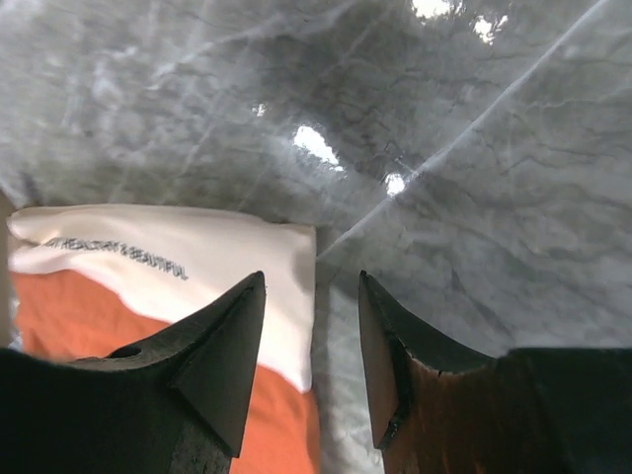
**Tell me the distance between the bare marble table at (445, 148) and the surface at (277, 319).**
4.1 inches

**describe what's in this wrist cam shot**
Two black gripper fingers are over a shiny grey marbled surface, with a piece of white and orange fabric lying at the lower left.

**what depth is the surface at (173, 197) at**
7.8 inches

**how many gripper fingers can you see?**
Two

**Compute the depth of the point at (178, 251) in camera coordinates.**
7.9 inches

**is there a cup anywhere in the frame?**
No, no cup in view

